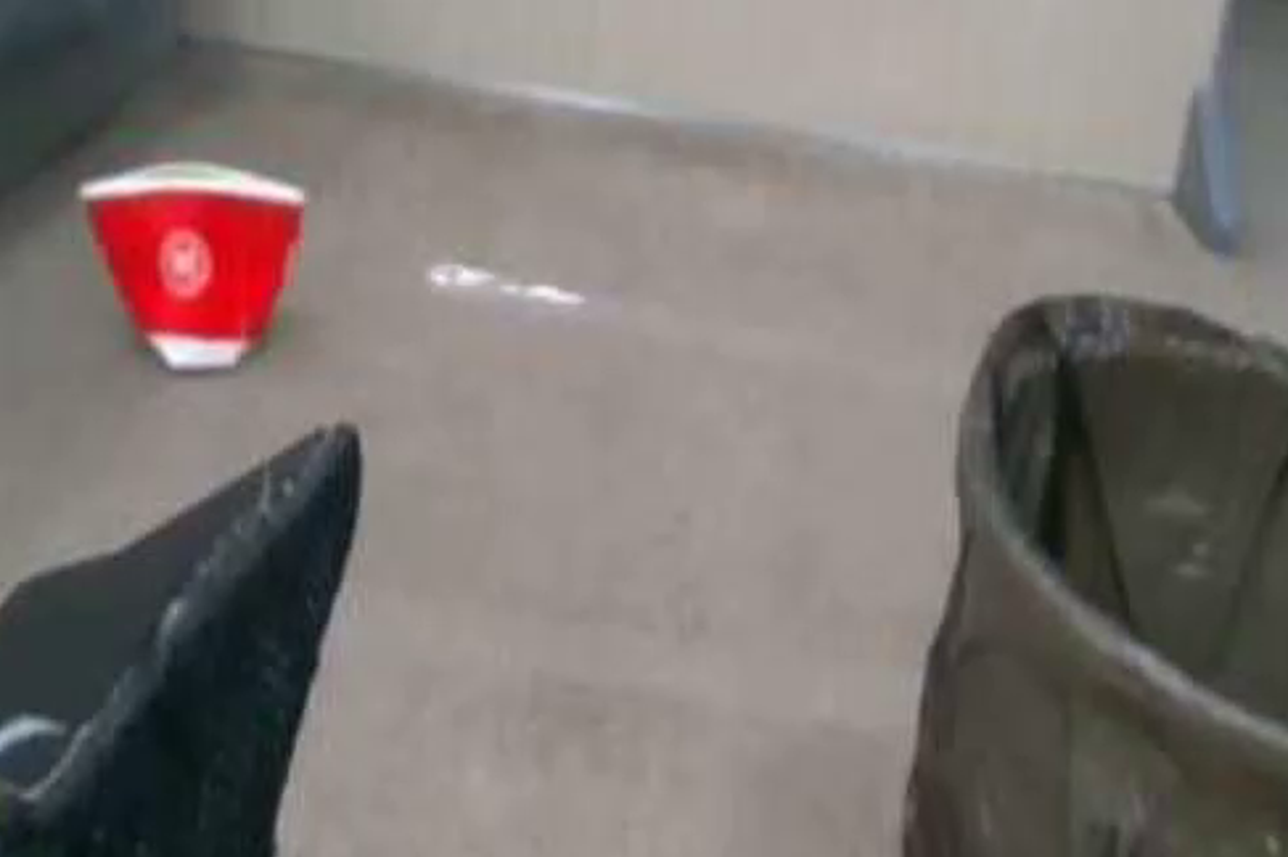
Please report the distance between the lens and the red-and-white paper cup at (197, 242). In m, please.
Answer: 0.942 m
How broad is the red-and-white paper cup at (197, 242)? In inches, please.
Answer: 5.0 in
